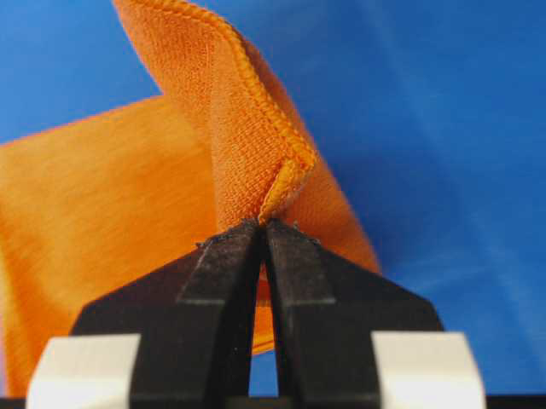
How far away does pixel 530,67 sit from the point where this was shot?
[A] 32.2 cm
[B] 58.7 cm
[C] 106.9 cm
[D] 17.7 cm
A
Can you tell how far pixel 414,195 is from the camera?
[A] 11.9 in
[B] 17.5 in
A
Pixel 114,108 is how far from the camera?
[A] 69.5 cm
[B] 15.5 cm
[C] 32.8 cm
C
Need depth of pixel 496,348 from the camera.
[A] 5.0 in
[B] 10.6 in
B
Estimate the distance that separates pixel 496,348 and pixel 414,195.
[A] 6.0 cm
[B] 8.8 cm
B
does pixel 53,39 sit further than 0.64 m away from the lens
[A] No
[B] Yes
A
